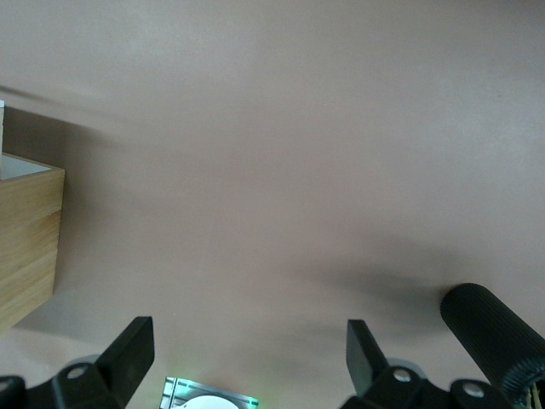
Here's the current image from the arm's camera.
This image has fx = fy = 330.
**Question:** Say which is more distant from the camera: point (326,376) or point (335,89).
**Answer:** point (326,376)

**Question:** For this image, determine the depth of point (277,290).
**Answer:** 60.7 cm

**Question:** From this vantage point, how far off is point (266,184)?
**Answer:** 55.4 cm

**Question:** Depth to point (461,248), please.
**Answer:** 56.9 cm

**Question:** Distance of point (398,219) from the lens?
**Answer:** 56.0 cm

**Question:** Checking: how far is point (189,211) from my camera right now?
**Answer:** 57.3 cm

